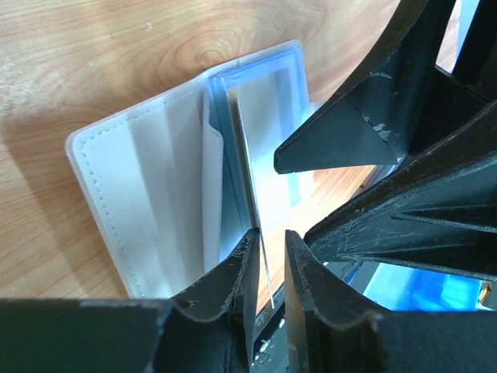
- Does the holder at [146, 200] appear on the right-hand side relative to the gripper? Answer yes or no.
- no
